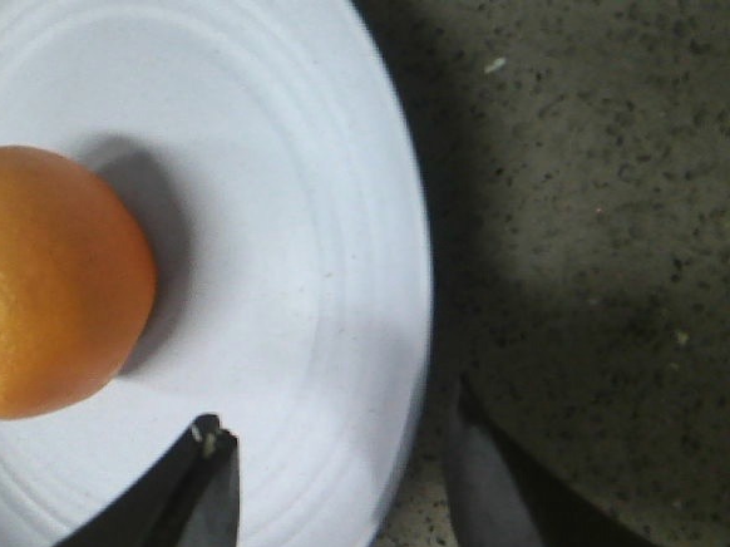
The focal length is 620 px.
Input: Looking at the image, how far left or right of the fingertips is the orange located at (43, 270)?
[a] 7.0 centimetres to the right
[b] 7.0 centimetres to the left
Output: [b]
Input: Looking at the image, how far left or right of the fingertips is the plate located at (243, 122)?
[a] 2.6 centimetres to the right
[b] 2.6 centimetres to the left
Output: [b]
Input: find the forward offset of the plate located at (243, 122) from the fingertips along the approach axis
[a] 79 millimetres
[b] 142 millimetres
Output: [a]
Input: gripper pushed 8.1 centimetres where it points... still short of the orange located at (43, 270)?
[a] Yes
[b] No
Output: [b]
